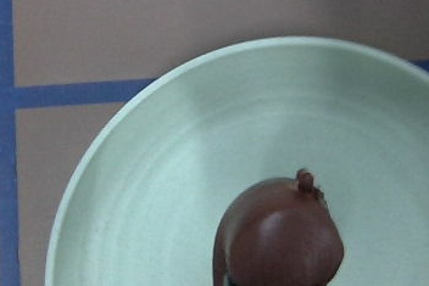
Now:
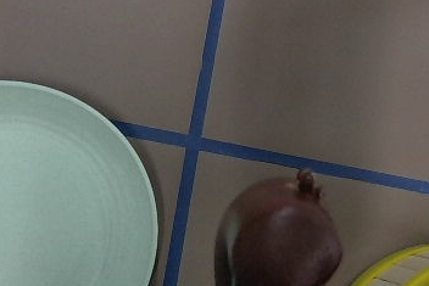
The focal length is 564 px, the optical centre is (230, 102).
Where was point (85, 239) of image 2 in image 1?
[411, 255]
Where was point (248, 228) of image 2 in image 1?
moved
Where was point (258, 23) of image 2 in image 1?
out of view
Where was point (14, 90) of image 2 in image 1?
[249, 57]
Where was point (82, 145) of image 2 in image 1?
[367, 114]
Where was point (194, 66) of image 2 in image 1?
out of view
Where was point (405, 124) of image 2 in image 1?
out of view
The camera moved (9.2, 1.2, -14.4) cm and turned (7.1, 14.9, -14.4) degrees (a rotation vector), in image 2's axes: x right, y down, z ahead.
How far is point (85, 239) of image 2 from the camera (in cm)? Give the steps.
In image 1: (411, 255)
Lens distortion: small
With the camera's turn undone = (411, 255) rotated by (-7.1, -14.9, 14.4) degrees = (212, 348)
Parallax in x = 212 − 85 = 127 px
Pixels from centre = 212 − 230 = -18 px
Depth = (focal length × move right − pixels from centre × move ahead) ÷ parallax = (564 × 9.2 − (-18) × (-14.4)) ÷ 127 = (5188.8 − 259.2) ÷ 127 = 4929.6 ÷ 127 = 38.8 cm
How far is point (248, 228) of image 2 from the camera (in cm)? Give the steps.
In image 1: it moved, so can't triangulate
Estimated depth ≈ 15.1 cm
